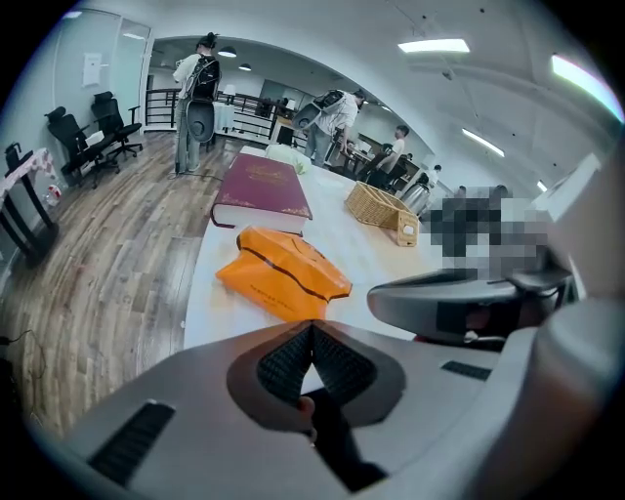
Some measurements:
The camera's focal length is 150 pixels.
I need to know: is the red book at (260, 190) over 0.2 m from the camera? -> Yep
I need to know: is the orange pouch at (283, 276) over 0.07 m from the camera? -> Yep
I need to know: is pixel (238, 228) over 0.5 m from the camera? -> Nope
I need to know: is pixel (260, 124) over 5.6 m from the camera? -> Nope
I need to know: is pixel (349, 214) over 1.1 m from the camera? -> Nope
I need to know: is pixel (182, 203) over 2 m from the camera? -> Nope
